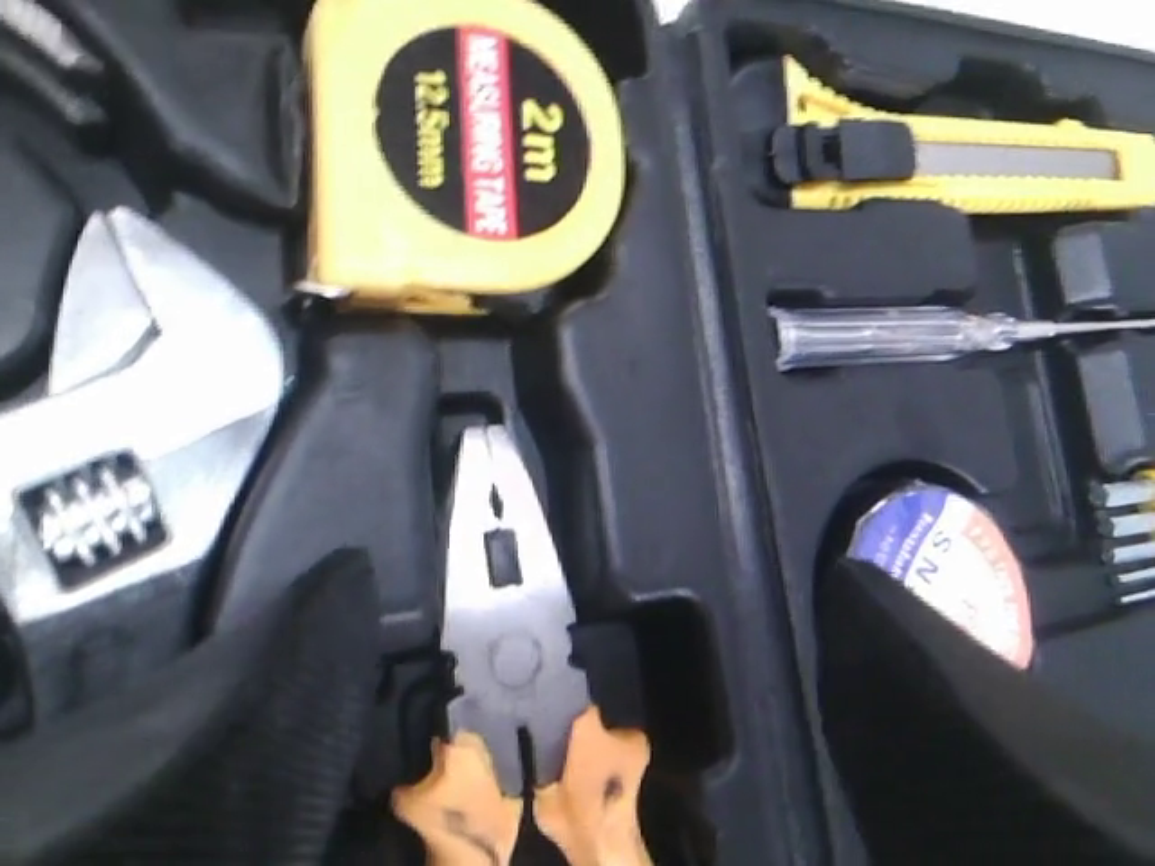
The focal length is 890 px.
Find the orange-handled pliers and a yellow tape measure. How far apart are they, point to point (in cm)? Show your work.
Orange-handled pliers: pixel (511, 630), depth ≈ 15.9 cm
Yellow tape measure: pixel (466, 154), depth ≈ 15.7 cm
Difference in the image plane ≈ 8.5 cm
Depth difference = 15.9 - 15.7 = 0.2 cm
Straight-line distance = √(difference in the image plane² + depth difference²) = √(8.5² + 0.2²) = 8.5 cm
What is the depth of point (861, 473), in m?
0.19
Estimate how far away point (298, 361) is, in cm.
14.5
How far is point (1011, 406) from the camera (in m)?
0.23
